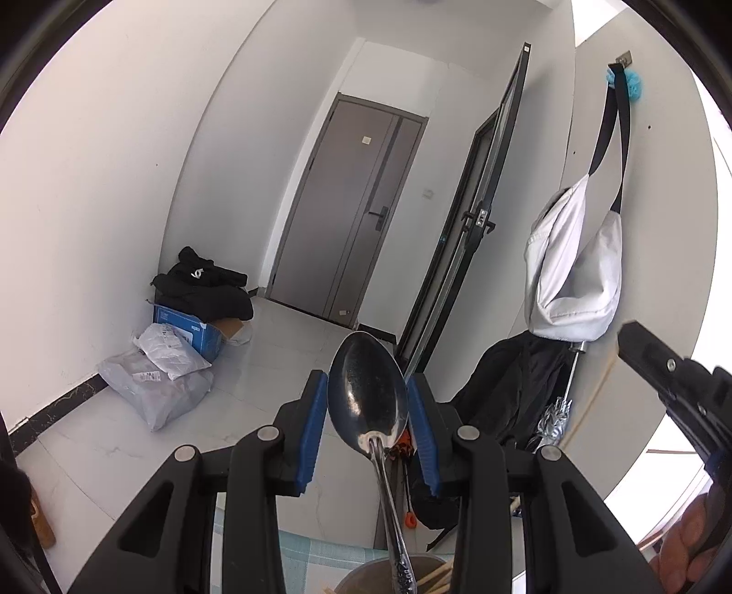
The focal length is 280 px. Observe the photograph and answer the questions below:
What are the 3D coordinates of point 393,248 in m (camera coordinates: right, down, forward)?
(0.234, -0.521, 2.282)

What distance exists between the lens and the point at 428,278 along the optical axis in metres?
2.063

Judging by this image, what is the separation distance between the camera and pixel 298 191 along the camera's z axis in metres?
2.171

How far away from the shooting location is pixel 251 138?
1260 mm

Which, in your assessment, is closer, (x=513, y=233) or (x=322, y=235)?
(x=513, y=233)

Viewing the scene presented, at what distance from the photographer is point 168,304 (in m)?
0.919

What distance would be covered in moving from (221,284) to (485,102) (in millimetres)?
2603

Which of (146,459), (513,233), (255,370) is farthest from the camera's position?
(255,370)

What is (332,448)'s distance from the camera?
1006 mm

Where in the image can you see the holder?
(366,577)

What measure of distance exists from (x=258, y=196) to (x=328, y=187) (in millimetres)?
695

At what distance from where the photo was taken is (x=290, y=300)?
2.435 meters

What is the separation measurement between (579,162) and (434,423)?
0.808 metres

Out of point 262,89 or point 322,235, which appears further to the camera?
point 322,235

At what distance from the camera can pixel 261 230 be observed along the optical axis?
6.513 feet

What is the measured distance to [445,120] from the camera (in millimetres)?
1971

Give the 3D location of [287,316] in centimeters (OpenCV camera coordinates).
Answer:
(-62.2, 3.6, 220.4)

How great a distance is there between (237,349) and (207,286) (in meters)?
0.514
